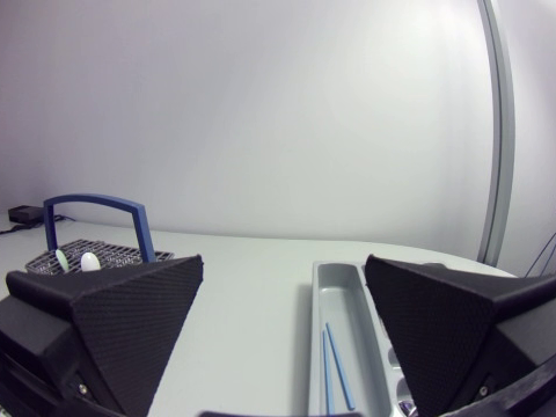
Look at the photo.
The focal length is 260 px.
[INFO] shallower of the tray at (335, 289) and the surface at (365, 396): The surface at (365, 396).
[INFO] camera range to the basket at (99, 250): 354 mm.
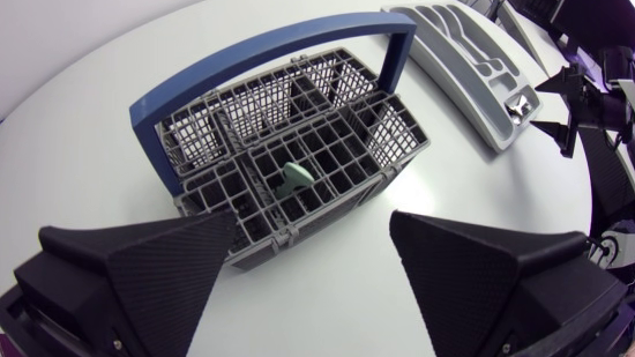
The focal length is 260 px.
[INFO] shallower of the surface at (91, 131) and the green-tipped utensil at (296, 177): The green-tipped utensil at (296, 177).
[INFO] camera range to the surface at (144, 74): 370 mm.
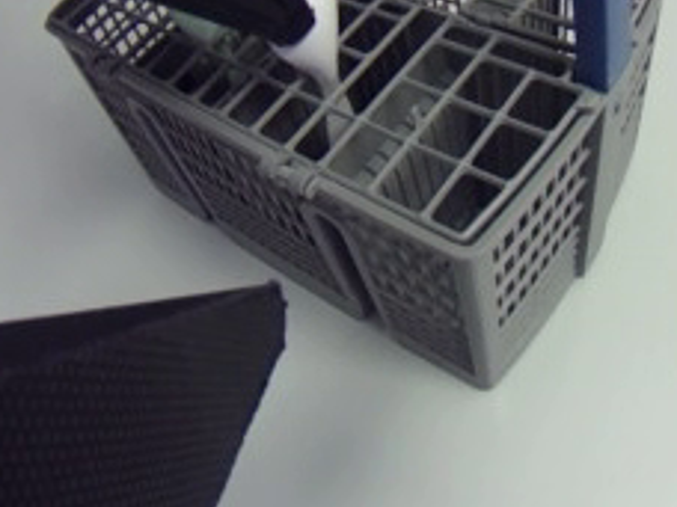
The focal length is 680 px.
[INFO] shallower of the basket at (437, 149) and the surface at (158, 271): The basket at (437, 149).
[INFO] camera range to the surface at (515, 472): 244 mm.
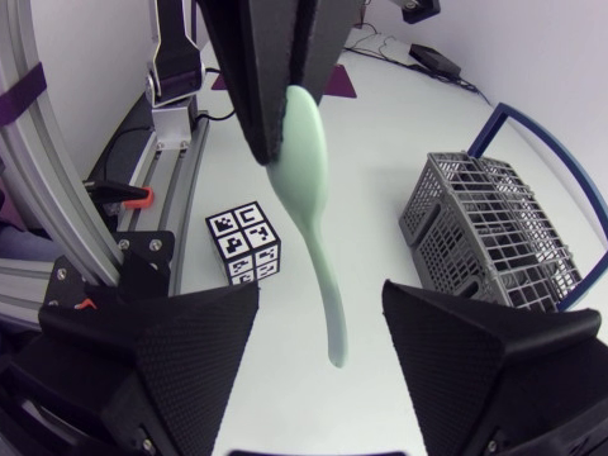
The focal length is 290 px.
[INFO] shallower of the surface at (389, 38) and the pale green plastic spoon at (309, 177): The pale green plastic spoon at (309, 177).
[INFO] camera range to the surface at (364, 170): 456 mm.
